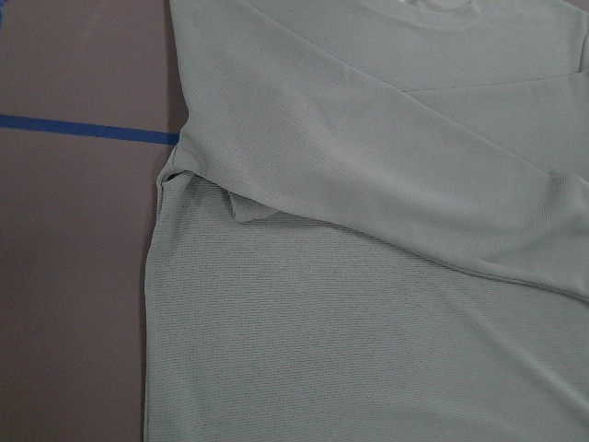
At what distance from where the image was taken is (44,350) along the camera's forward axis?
0.953 ft

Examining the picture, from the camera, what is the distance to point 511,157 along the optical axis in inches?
17.23

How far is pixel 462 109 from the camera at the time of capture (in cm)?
43.5

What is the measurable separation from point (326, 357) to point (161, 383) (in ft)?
0.41

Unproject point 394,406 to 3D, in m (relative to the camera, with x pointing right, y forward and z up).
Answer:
(0.081, 0.348, -0.149)

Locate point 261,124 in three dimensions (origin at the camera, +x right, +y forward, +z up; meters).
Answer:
(-0.029, 0.369, 0.085)

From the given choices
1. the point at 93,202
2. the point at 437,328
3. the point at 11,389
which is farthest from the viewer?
the point at 437,328

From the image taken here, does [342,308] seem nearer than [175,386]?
No

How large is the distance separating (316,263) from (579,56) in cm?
42.4

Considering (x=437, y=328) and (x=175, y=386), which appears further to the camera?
(x=437, y=328)

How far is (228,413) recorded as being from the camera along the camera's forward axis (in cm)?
31.3

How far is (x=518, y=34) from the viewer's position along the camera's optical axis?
48.5 cm

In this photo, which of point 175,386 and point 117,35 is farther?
point 117,35

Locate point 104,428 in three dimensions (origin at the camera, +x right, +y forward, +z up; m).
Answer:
(-0.129, 0.290, -0.139)

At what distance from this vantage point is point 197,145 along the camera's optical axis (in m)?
0.34

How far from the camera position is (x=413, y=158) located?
40.4cm

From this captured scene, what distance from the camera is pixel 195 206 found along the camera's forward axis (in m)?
0.34

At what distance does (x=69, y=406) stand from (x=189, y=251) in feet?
0.43

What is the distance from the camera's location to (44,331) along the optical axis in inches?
11.53

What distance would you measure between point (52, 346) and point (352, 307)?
0.22 metres

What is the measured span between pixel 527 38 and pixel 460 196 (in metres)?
0.23

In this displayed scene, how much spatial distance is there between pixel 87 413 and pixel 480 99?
0.45m

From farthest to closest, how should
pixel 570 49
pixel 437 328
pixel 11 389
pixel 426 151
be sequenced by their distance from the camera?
1. pixel 570 49
2. pixel 426 151
3. pixel 437 328
4. pixel 11 389
